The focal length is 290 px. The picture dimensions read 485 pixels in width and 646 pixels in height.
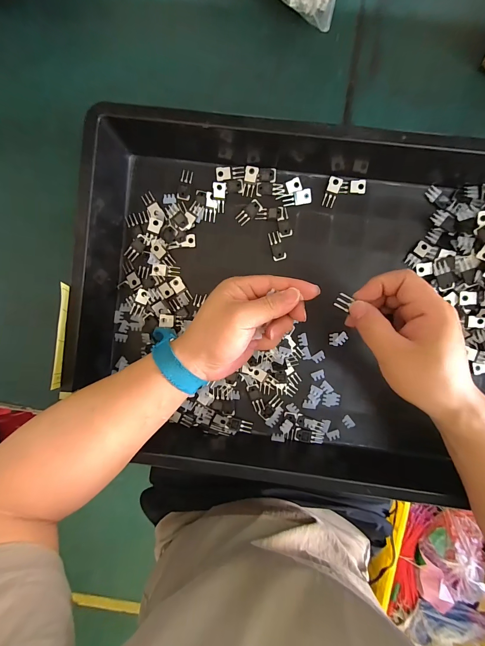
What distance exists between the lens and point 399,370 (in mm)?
235

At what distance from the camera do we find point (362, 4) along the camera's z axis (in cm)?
34.8

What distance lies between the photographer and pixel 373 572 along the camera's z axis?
1004 mm

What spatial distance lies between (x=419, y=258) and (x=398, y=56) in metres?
0.243

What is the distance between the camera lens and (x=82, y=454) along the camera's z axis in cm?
24.2

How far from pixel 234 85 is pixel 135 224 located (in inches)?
8.81

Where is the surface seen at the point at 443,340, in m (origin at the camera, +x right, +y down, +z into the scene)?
(0.151, 0.013, 0.217)

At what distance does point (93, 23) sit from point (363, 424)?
0.622 metres

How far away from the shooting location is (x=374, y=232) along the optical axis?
347 millimetres

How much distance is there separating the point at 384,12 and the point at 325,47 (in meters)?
0.079

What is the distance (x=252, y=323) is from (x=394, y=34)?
0.400m

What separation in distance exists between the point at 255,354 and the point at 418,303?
18.4cm

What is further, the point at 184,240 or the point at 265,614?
the point at 184,240

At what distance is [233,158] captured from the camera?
0.353 metres

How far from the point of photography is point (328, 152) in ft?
1.141

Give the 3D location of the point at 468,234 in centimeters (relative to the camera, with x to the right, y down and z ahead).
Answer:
(25.3, -9.9, 32.3)

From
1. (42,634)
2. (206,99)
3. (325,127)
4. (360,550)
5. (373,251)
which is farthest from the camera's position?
(360,550)

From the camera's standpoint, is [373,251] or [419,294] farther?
[373,251]

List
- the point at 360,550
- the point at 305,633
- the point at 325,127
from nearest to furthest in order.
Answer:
the point at 305,633 < the point at 325,127 < the point at 360,550

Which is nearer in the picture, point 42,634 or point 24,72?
point 42,634

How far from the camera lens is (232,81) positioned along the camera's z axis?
37.5 centimetres

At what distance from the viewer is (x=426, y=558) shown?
97.0 centimetres

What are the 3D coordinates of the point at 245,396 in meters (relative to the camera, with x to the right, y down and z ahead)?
(0.004, 0.094, 0.369)
